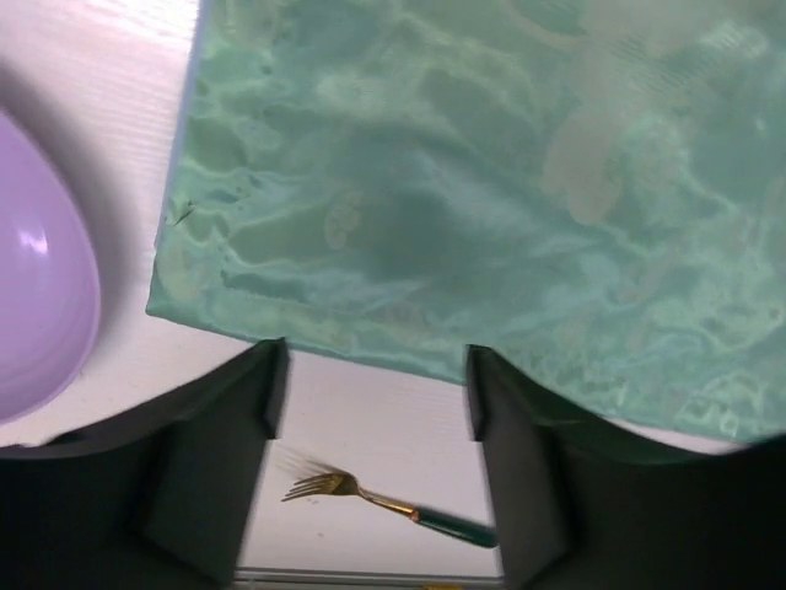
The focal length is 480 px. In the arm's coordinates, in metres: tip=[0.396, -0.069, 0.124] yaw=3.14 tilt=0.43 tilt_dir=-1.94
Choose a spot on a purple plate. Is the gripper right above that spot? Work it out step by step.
Purple plate: pixel (50, 289)
Spot straight below the gripper: (348, 233)
Offset right in the image ≈ -0.146 m
Offset up in the image ≈ -0.020 m
Image right, in the arm's axes = (cos(yaw), sin(yaw)) = (cos(3.14), sin(3.14)) = (-1.000, 0.002)
Image up, in the arm's axes = (-sin(yaw), cos(yaw)) = (-0.002, -1.000)
Move = offset right × image right + offset up × image up = -0.146 × (-1.000, 0.002) + (-0.020) × (-0.002, -1.000) = (0.146, 0.020) m
Goal = tip + move = (0.396, -0.069) + (0.146, 0.020) = (0.542, -0.049) m
Length of the move = √(0.146² + 0.020²) = 0.147 m
Lined up (within 0.02 m)? 0.147 ≥ 0.02, so no
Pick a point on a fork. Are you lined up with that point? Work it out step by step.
Fork: pixel (326, 484)
Spot straight below the gripper: (348, 233)
Offset right in the image ≈ -0.022 m
Offset up in the image ≈ -0.186 m
Image right, in the arm's axes = (cos(yaw), sin(yaw)) = (cos(3.14), sin(3.14)) = (-1.000, 0.002)
Image up, in the arm's axes = (-sin(yaw), cos(yaw)) = (-0.002, -1.000)
Move = offset right × image right + offset up × image up = -0.022 × (-1.000, 0.002) + (-0.186) × (-0.002, -1.000) = (0.022, 0.186) m
Goal = tip + move = (0.396, -0.069) + (0.022, 0.186) = (0.418, 0.117) m
Length of the move = √(0.022² + 0.186²) = 0.187 m
Lined up (within 0.02 m)? 0.187 ≥ 0.02, so no
